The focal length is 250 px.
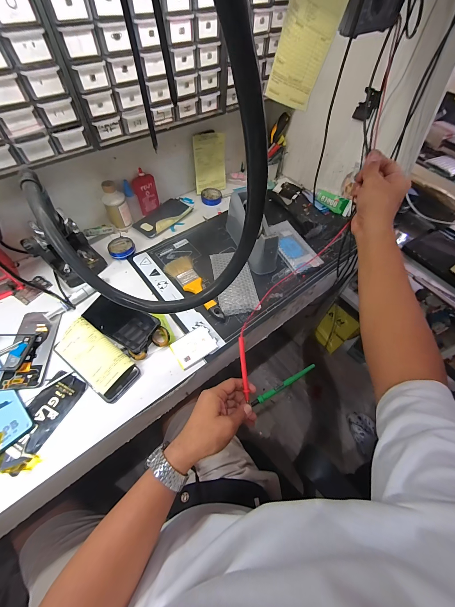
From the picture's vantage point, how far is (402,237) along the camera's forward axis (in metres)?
1.111

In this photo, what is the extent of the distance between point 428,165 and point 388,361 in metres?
0.705

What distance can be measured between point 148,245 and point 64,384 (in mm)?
362

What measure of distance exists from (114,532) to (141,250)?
1.750 feet

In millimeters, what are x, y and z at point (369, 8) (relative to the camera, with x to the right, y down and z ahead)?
(201, -416, 347)

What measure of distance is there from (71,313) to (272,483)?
55.7 centimetres

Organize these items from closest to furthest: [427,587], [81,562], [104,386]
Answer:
1. [427,587]
2. [81,562]
3. [104,386]

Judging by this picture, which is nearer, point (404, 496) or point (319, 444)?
point (404, 496)

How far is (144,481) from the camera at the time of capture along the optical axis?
328 millimetres

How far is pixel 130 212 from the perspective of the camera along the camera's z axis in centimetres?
66.7

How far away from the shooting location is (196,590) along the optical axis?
258 millimetres

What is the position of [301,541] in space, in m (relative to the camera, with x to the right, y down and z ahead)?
(0.081, 0.261, 0.270)

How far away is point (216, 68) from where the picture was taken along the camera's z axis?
1.559ft

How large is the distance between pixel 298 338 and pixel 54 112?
1223 mm

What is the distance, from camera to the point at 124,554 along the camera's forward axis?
11.66 inches

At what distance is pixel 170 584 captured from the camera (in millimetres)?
284

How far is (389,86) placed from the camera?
0.510 meters

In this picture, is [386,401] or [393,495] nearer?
[393,495]

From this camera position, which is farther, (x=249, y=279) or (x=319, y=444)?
(x=319, y=444)

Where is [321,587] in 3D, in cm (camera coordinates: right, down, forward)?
(7.3, 22.1, 19.1)

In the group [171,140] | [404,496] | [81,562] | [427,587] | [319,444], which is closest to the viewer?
[427,587]

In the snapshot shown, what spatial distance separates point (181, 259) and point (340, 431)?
1.099 m

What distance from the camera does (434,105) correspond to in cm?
47.6
